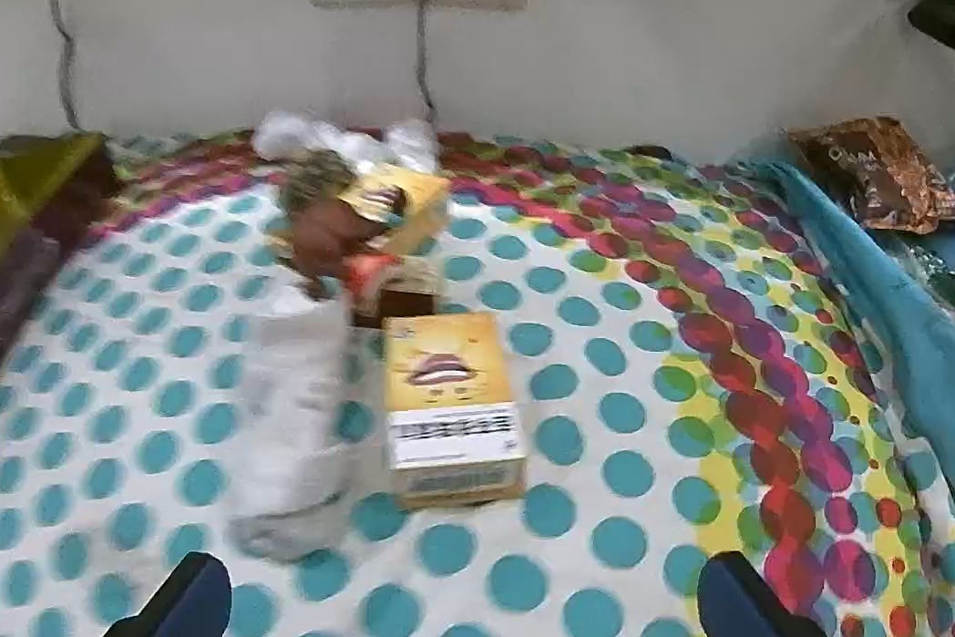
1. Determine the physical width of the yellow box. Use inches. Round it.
Just about 2 inches.
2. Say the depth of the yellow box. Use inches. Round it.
9 inches or so.
